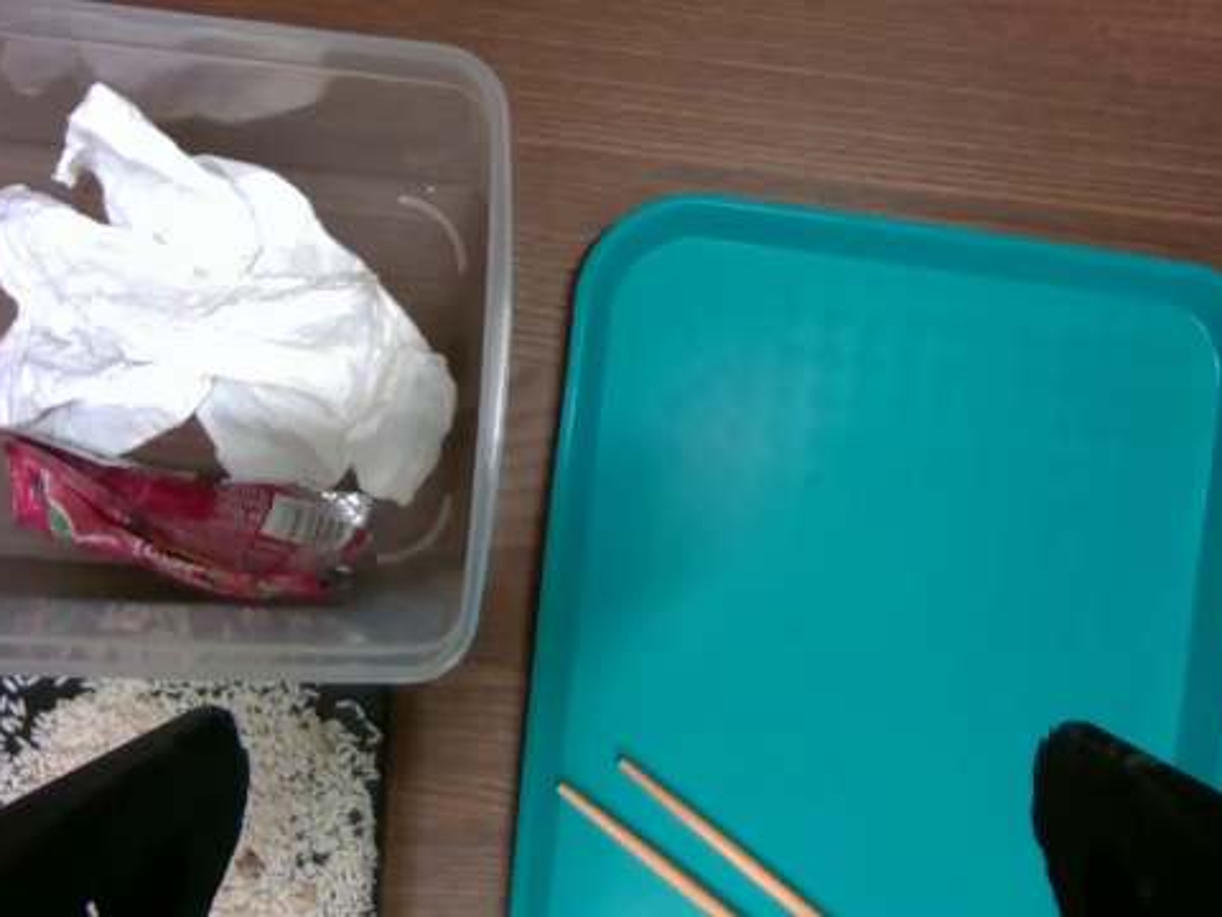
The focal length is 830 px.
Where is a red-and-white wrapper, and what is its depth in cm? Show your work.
Location: (187, 520)
Endpoints: (14, 497), (358, 557)
Size in pixels = sqrt((358 - 14)^2 + (557 - 497)^2) = 349 px
Real size: about 12.5 cm
Depth = focal length * real size / size in pixels = 830 * 12.5 / 349 = 29.7 cm
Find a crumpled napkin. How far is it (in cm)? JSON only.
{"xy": [212, 306], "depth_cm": 29.3}
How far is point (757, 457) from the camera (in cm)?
34.6
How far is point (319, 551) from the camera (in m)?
0.319
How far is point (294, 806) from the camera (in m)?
0.328
